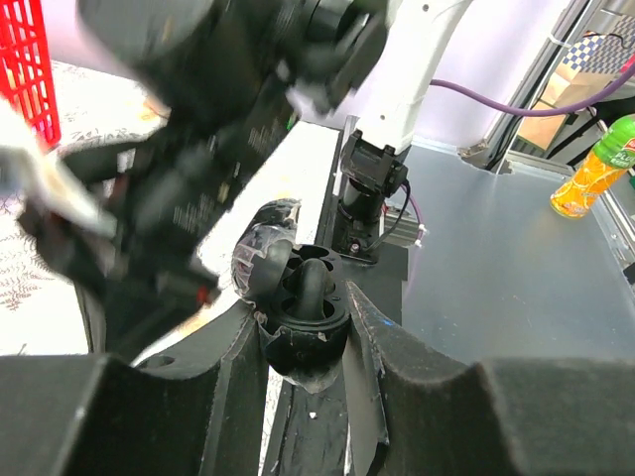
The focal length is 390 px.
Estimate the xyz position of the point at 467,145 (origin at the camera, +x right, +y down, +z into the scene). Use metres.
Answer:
(0.329, -0.201, 0.807)

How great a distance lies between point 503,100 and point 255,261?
0.784 meters

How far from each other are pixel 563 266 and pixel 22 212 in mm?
705

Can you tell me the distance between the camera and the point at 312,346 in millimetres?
100

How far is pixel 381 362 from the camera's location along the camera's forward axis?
0.075 m

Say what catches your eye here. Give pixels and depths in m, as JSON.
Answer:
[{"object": "open black charging case", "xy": [298, 342], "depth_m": 0.099}]

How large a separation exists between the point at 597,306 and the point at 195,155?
25.08 inches

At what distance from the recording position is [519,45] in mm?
661

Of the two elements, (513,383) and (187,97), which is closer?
(513,383)

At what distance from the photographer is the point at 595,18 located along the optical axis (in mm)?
589

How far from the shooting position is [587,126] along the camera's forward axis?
5.221ft

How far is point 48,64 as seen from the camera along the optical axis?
1.683 ft

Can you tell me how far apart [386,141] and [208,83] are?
35.2cm

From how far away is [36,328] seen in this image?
404 mm

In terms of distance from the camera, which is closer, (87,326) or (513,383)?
(513,383)

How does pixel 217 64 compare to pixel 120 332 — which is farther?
pixel 120 332

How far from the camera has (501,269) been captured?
1.949 feet

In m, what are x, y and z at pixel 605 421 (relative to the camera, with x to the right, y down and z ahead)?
(0.024, 0.015, 0.031)
